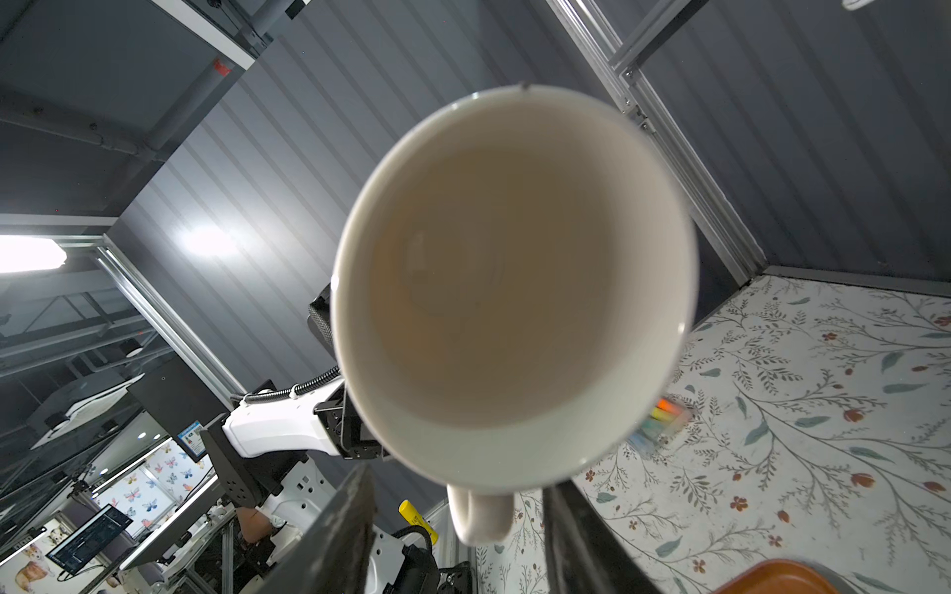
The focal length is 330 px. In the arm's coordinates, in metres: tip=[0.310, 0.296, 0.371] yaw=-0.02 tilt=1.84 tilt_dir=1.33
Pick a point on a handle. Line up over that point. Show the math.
Handle: at (481, 516)
Going straight down, the gripper lands at: (467, 495)
Error right in the image: about 0.002 m
Error up in the image: about -0.007 m
Image right, in the arm's axes = (cos(yaw), sin(yaw)) = (cos(-0.02), sin(-0.02)) = (1.000, -0.020)
Image up, in the arm's axes = (-sin(yaw), cos(yaw)) = (0.020, 1.000)
Move = error right * image right + error up * image up = 0.002 * (1.000, -0.020) + (-0.007) * (0.020, 1.000) = (0.002, -0.007) m
Goal = tip + move = (0.310, 0.296) + (0.002, -0.007) = (0.312, 0.289) m
Length of the move = sqrt(0.002^2 + (-0.007)^2) = 0.007 m
Lined up before moving (within 0.02 m)? 0.007 < 0.02, so yes
